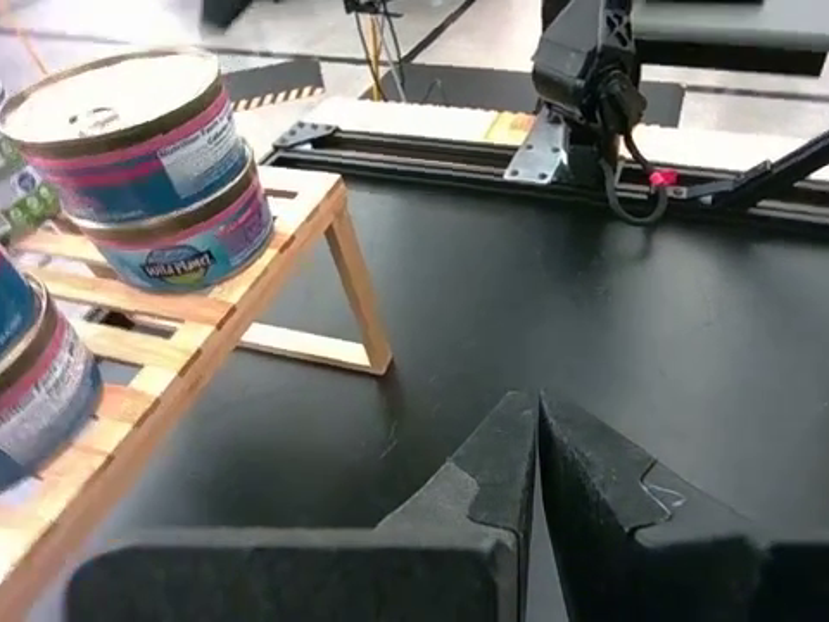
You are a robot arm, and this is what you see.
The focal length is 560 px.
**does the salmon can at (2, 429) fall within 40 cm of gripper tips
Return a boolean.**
True

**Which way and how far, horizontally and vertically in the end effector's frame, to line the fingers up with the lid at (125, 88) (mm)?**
Left by 161 mm, up by 66 mm

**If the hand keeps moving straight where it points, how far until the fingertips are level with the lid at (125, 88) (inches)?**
About 6.0 in

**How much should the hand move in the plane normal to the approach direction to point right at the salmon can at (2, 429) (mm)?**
Left by 173 mm, down by 44 mm

